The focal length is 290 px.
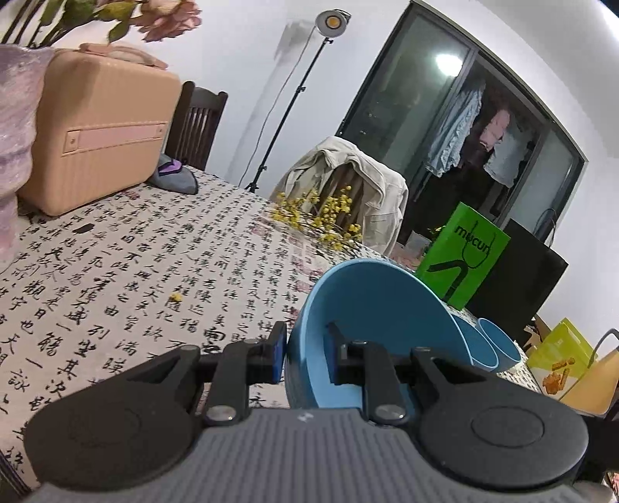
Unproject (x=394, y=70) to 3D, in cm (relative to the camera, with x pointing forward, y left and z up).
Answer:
(181.3, -67.5, 144.0)

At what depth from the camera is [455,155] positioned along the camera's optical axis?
2487 mm

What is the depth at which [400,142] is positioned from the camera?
207.5cm

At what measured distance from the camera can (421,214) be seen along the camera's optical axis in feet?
11.36

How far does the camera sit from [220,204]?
25.09 inches

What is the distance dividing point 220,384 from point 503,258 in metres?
0.96

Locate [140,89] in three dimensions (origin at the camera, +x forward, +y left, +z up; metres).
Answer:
(0.347, 0.264, 0.268)

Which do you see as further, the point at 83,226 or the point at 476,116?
the point at 476,116

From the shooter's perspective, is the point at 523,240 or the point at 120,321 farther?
the point at 523,240

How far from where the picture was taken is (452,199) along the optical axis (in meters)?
3.31

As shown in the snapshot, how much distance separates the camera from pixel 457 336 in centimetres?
19.3

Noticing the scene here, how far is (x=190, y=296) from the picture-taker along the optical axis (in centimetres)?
34.7

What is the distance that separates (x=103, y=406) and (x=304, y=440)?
49mm

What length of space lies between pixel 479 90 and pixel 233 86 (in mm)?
2461

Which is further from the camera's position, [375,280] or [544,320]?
[544,320]

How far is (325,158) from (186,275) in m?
1.07

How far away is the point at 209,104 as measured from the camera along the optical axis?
1.01m

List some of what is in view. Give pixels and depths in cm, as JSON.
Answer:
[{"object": "table", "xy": [116, 271], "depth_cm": 31.1}, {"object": "large blue bowl", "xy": [371, 309], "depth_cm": 21.1}]
